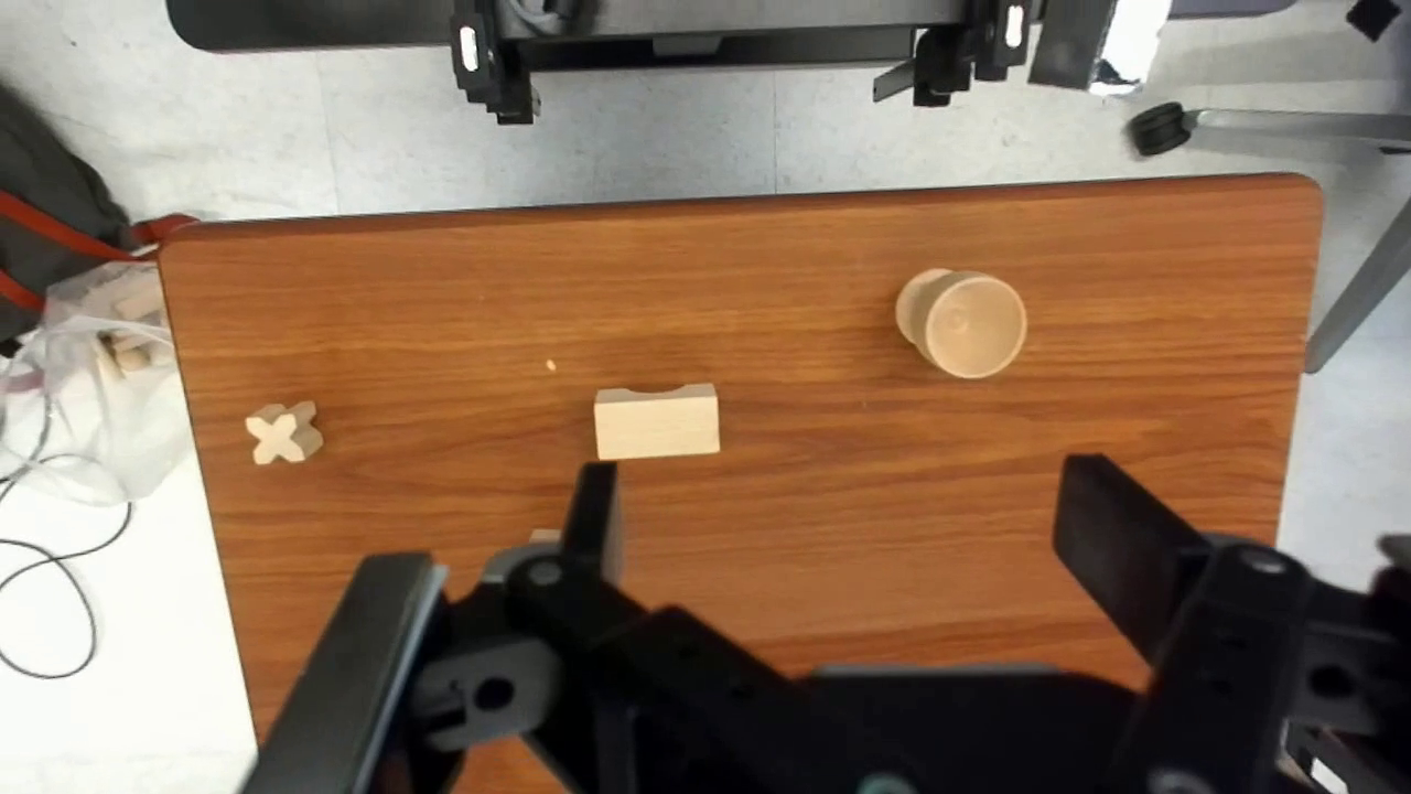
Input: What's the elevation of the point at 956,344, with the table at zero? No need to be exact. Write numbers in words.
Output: fifty-seven millimetres
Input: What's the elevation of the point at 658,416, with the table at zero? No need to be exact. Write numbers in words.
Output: thirty-one millimetres
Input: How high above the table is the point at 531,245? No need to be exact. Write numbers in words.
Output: zero millimetres
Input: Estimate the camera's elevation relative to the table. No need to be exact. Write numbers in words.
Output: four hundred five millimetres
